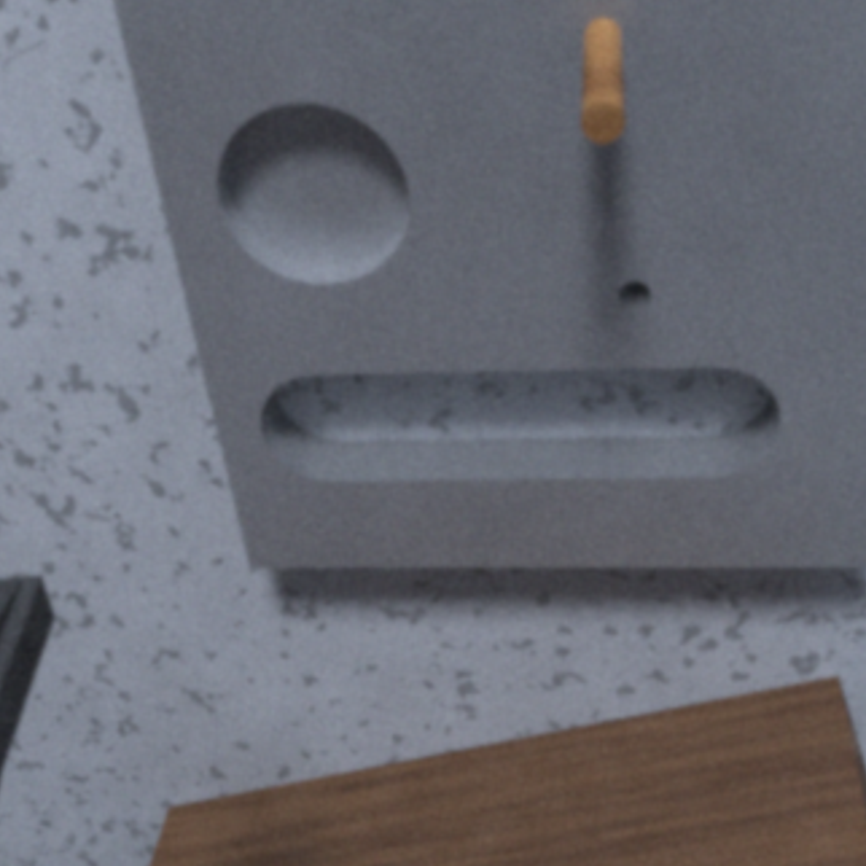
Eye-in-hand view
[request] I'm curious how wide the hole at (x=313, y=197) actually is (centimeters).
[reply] 2.3 centimeters
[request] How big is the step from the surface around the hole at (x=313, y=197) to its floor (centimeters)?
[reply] 0.5 centimeters
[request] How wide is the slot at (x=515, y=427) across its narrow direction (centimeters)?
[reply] 1.8 centimeters
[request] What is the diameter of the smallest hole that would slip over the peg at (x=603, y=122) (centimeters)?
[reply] 0.4 centimeters
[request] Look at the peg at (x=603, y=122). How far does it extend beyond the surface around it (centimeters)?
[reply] 2.4 centimeters
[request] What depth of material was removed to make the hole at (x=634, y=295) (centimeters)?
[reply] 0.6 centimeters
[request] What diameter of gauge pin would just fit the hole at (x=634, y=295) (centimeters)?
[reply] 0.4 centimeters
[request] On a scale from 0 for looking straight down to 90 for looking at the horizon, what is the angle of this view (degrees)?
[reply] 36 deg
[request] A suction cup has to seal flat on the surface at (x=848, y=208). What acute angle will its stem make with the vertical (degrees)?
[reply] 0 deg
